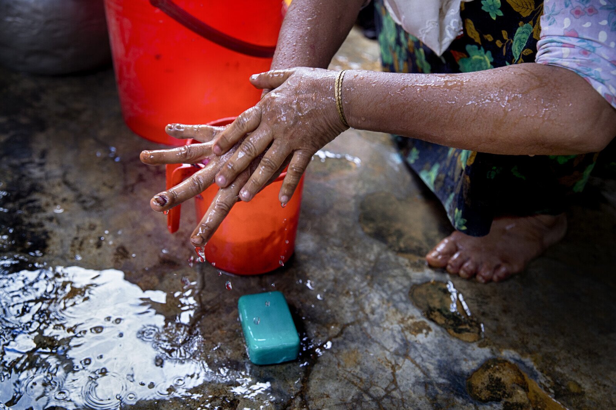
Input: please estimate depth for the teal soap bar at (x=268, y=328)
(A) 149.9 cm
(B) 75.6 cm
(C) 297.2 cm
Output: (B)
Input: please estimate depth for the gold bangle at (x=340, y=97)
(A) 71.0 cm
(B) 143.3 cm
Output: (A)
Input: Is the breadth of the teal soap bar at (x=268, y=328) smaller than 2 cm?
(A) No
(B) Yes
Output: (A)
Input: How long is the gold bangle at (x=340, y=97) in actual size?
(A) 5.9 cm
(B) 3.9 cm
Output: (A)
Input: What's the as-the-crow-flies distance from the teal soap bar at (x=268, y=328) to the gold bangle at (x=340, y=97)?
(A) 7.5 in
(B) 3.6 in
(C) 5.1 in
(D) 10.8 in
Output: (D)
